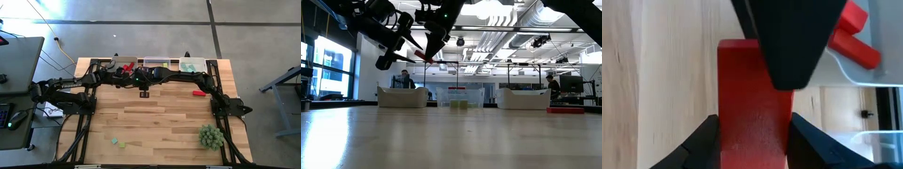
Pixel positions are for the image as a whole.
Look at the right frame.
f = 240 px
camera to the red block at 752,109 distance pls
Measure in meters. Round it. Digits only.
0.09
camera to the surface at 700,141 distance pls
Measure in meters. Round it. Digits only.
0.08
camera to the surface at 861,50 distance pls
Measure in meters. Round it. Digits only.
0.33
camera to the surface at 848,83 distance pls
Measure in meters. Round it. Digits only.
0.25
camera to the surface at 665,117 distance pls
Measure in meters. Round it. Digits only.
0.24
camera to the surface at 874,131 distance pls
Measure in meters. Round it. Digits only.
0.34
